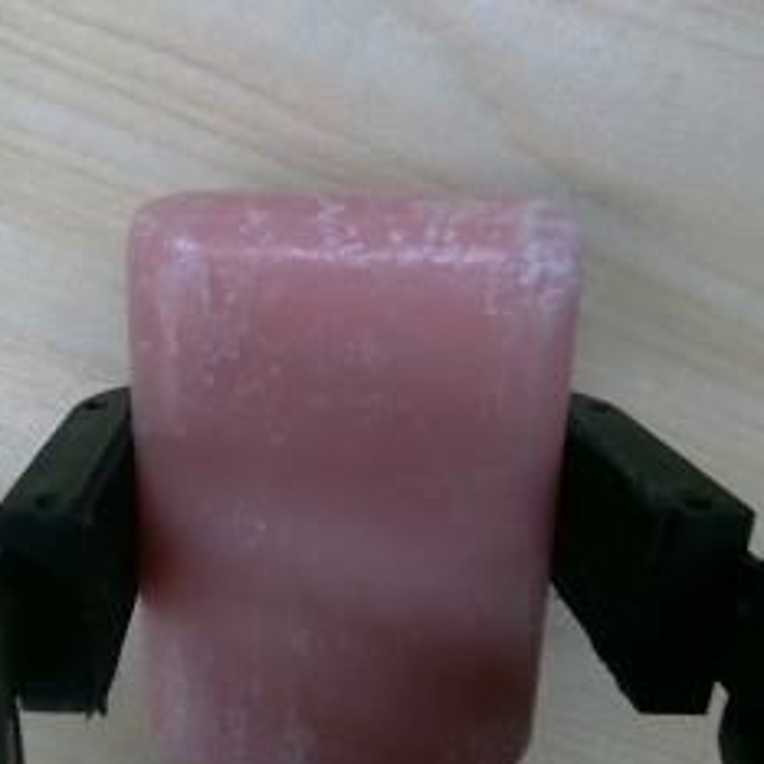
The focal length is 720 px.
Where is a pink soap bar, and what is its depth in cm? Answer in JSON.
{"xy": [352, 322], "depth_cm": 7.5}
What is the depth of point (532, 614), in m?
0.085
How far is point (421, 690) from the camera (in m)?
0.085
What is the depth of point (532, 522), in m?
0.082
